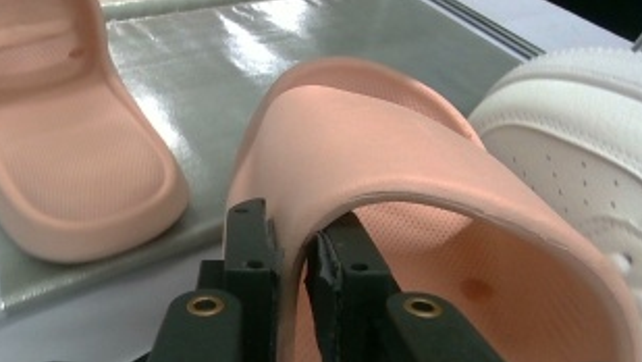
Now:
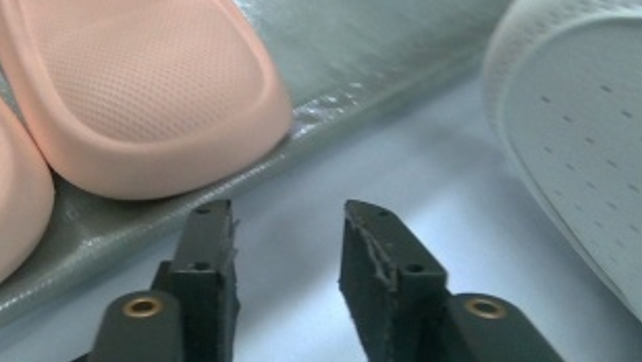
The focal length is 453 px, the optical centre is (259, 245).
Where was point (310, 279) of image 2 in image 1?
hidden
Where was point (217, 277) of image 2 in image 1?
on the gripper
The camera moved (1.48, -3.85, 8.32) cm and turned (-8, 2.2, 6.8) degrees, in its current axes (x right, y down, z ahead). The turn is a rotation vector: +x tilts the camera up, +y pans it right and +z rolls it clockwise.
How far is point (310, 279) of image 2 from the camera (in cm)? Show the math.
Match in image 1: hidden, so can't triangulate
Depth by eye ~ 14.8 cm
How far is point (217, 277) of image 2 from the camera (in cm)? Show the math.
Match in image 1: it moves with the camera, so can't triangulate
Depth by eye ~ 8.1 cm
